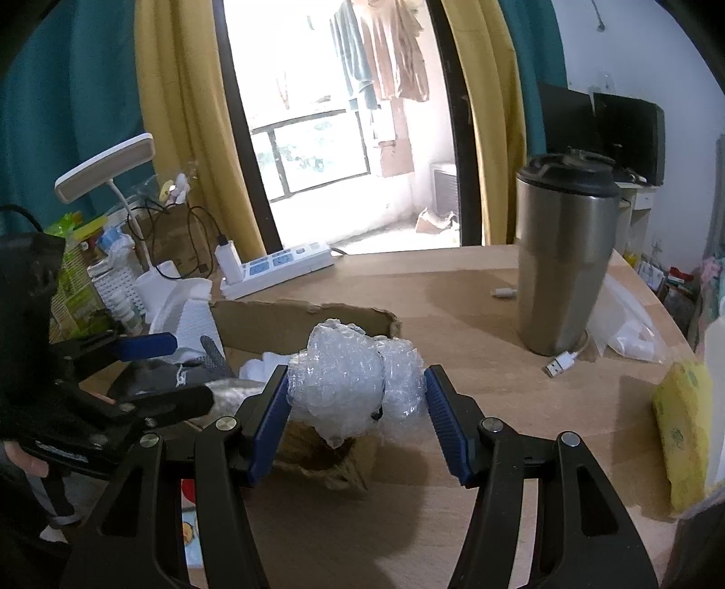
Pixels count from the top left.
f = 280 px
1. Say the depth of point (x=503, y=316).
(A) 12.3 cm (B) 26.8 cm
(B) 26.8 cm
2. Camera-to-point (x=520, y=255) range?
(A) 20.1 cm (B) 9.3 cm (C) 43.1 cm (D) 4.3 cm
(A) 20.1 cm
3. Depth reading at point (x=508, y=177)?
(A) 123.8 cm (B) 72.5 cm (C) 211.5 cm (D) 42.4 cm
(B) 72.5 cm
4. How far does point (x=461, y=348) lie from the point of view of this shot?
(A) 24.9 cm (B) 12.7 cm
(A) 24.9 cm
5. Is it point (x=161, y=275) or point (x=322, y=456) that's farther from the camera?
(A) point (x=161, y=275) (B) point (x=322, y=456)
(A) point (x=161, y=275)
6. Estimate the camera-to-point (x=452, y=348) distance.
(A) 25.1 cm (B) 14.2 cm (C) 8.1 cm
(A) 25.1 cm
